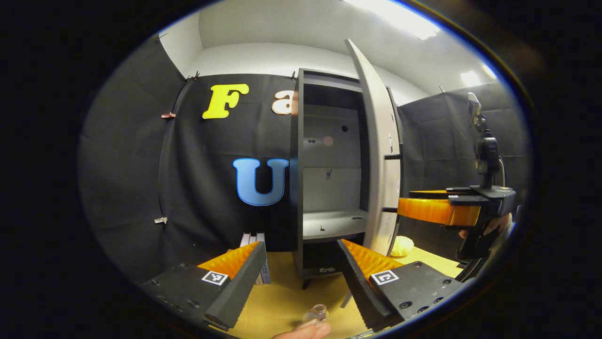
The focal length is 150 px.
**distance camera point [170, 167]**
Approx. 69.2 centimetres.

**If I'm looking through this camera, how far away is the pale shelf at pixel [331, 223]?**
Approx. 54.1 centimetres.

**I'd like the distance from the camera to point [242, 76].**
Approx. 80.8 centimetres.

